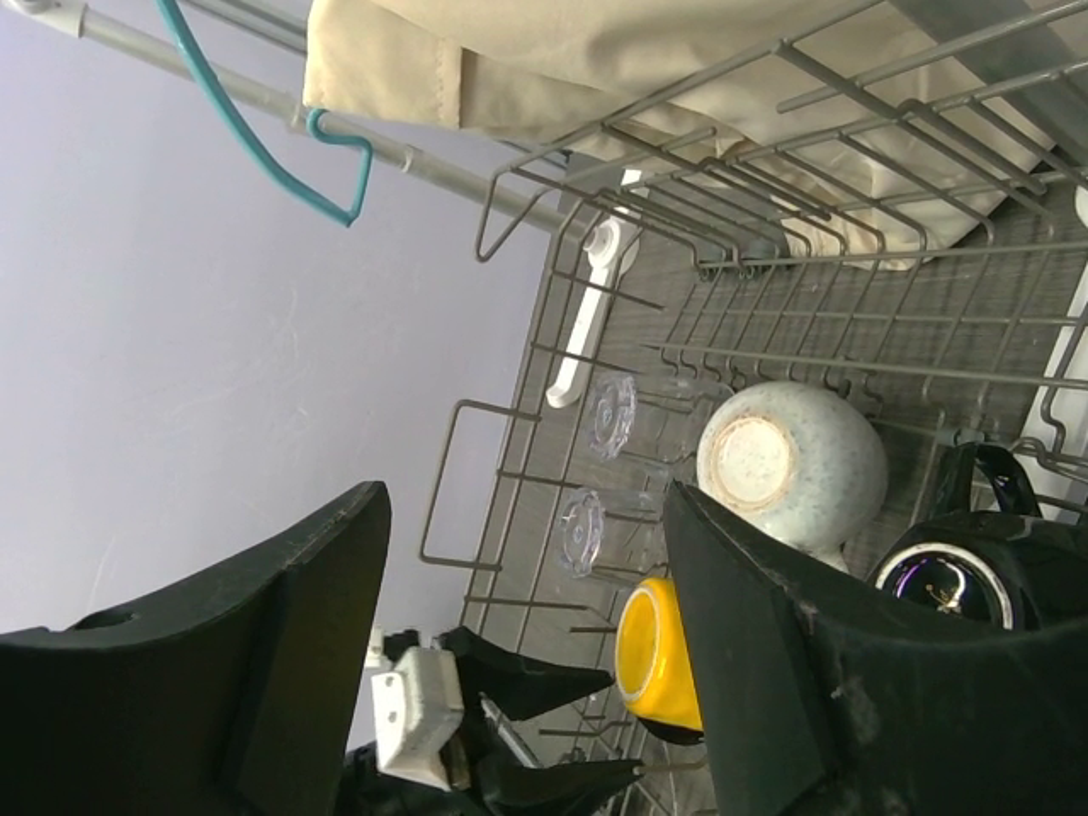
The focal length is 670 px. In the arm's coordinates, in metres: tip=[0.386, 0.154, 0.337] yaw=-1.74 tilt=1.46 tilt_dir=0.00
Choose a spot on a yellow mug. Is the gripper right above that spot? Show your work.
Yellow mug: at (655, 680)
Where the gripper would land: (934, 588)
Gap right in the picture ~ -0.182 m
Gap up in the picture ~ -0.009 m
Picture right, in the arm's axes = (cos(yaw), sin(yaw)) = (cos(-1.74), sin(-1.74)) = (-0.168, -0.986)
Picture up, in the arm's axes = (-sin(yaw), cos(yaw)) = (0.986, -0.168)
Move = gap right * picture right + gap up * picture up = -0.182 * (-0.168, -0.986) + (-0.009) * (0.986, -0.168) = (0.022, 0.181) m
Goal = tip + move = (0.386, 0.154) + (0.022, 0.181) = (0.408, 0.335) m
Distance to move = sqrt(0.022**2 + 0.181**2) = 0.182 m
Lined up (within 0.02 m)? 0.182 >= 0.02, so no
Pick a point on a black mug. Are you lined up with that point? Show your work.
Black mug: at (1007, 568)
Where the gripper would land: (934, 588)
Gap right in the picture ~ 0.024 m
Gap up in the picture ~ 0.001 m
Picture right, in the arm's axes = (cos(yaw), sin(yaw)) = (cos(-1.74), sin(-1.74)) = (-0.168, -0.986)
Picture up, in the arm's axes = (-sin(yaw), cos(yaw)) = (0.986, -0.168)
Move = gap right * picture right + gap up * picture up = 0.024 * (-0.168, -0.986) + 0.001 * (0.986, -0.168) = (-0.003, -0.024) m
Goal = tip + move = (0.386, 0.154) + (-0.003, -0.024) = (0.383, 0.130) m
Distance to move = sqrt((-0.003)**2 + (-0.024)**2) = 0.024 m
Lined up (within 0.02 m)? 0.024 >= 0.02, so no
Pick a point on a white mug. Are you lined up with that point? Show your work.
White mug: at (791, 458)
Where the gripper would land: (934, 588)
Gap right in the picture ~ -0.069 m
Gap up in the picture ~ 0.084 m
Picture right, in the arm's axes = (cos(yaw), sin(yaw)) = (cos(-1.74), sin(-1.74)) = (-0.168, -0.986)
Picture up, in the arm's axes = (-sin(yaw), cos(yaw)) = (0.986, -0.168)
Move = gap right * picture right + gap up * picture up = -0.069 * (-0.168, -0.986) + 0.084 * (0.986, -0.168) = (0.094, 0.054) m
Goal = tip + move = (0.386, 0.154) + (0.094, 0.054) = (0.480, 0.208) m
Distance to move = sqrt(0.094**2 + 0.054**2) = 0.108 m
Lined up (within 0.02 m)? 0.108 >= 0.02, so no
